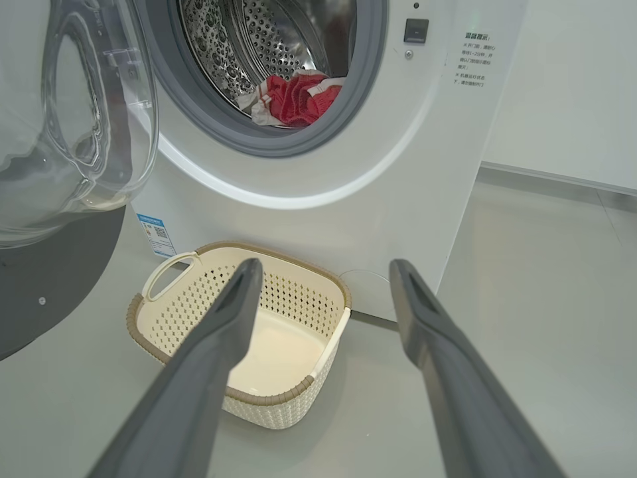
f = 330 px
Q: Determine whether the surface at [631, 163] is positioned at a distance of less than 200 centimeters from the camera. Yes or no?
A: yes
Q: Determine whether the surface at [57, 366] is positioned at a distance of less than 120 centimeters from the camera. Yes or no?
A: yes
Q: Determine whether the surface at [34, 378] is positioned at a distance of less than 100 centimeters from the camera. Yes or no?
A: yes
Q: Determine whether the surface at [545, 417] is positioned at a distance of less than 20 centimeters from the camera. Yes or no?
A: no
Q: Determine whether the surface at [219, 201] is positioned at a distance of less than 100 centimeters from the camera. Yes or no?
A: yes
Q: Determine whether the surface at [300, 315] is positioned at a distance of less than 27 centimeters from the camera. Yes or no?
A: no
